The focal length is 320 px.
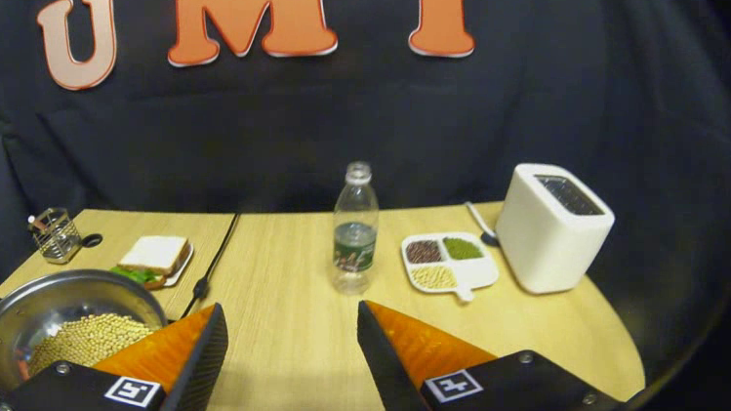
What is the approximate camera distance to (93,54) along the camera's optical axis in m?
0.41

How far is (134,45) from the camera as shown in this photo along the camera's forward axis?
0.43 m

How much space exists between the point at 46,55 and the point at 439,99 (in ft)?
3.21

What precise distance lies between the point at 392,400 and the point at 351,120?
0.63 m

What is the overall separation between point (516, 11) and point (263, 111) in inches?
26.62

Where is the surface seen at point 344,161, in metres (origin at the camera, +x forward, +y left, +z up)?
(0.716, 0.048, 0.115)

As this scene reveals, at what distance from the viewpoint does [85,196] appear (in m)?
0.63

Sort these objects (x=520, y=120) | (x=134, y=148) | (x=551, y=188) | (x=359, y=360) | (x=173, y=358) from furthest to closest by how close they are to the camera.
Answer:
(x=520, y=120) → (x=134, y=148) → (x=551, y=188) → (x=359, y=360) → (x=173, y=358)

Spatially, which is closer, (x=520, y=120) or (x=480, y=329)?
(x=480, y=329)

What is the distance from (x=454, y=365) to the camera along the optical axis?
9.3 centimetres

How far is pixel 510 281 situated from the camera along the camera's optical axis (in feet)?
1.59

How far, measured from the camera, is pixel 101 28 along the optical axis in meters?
0.38

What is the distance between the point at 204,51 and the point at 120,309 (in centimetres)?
55.3

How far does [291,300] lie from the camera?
0.45m

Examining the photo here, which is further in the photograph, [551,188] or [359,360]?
[551,188]

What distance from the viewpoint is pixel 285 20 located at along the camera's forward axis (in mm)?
487

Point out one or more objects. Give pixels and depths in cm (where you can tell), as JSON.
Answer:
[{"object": "wire holder", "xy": [54, 232]}, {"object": "plastic bottle", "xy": [354, 228], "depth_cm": 40.5}, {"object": "divided dish", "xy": [446, 260], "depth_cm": 53.0}, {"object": "white toaster", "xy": [553, 226]}, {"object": "pot", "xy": [51, 321], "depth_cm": 21.9}, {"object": "dark cable", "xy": [215, 258]}]

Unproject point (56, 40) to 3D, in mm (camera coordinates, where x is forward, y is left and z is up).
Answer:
(344, 695, 431)
